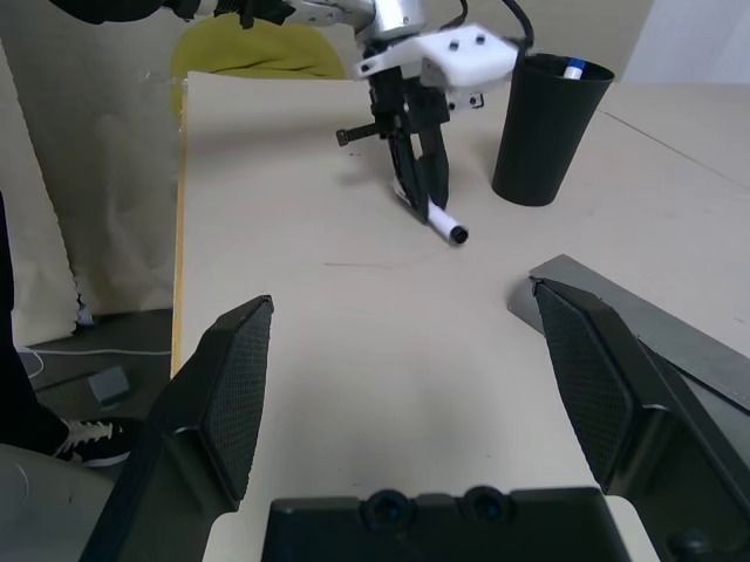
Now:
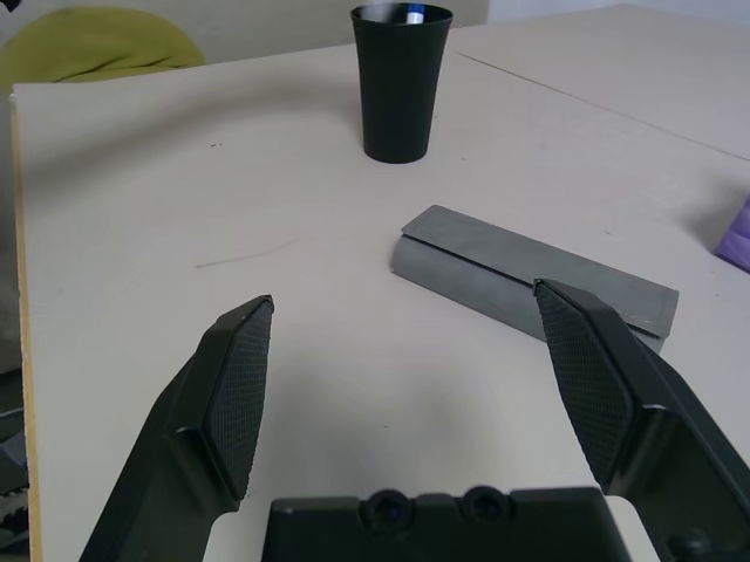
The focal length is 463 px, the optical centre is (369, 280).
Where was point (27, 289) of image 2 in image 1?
[182, 252]
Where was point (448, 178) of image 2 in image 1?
[572, 230]
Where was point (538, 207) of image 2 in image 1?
[663, 278]
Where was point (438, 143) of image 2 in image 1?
[567, 194]
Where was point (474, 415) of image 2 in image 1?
[575, 468]
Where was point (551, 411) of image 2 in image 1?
hidden
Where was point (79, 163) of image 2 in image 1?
[234, 149]
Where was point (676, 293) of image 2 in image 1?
out of view
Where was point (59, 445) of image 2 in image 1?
hidden
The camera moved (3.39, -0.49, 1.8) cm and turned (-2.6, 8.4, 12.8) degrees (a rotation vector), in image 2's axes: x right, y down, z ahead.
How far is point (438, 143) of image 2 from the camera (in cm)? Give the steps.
Same point in image 1: (567, 194)
Lens distortion: small
With the camera's turn undone = (567, 194) rotated by (2.6, -8.4, -12.8) degrees = (468, 144)
Shift in x = 468 − 438 = 30 px
Pixels from centre = 468 − 369 = 99 px
Depth = (focal length × move right − pixels from centre × move ahead) / shift = (463 × 3.39 − 99 × 1.8) / 30 = (1569.57 − 178.2) / 30 = 1391.37 / 30 = 46.4 cm
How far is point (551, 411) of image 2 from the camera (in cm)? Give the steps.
Same point in image 1: hidden, so can't triangulate
Depth by eye ≈ 23.1 cm
